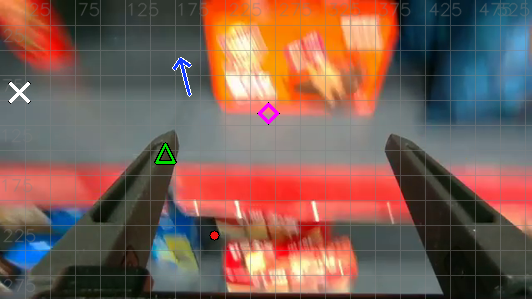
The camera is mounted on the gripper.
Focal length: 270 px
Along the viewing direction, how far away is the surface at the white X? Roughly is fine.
330 mm

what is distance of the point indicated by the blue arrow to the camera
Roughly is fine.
393 mm

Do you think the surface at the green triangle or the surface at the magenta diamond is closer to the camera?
the surface at the green triangle

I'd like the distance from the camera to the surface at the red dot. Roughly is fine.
595 mm

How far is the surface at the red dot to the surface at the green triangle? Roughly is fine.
528 mm

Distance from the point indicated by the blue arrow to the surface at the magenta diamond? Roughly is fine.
187 mm

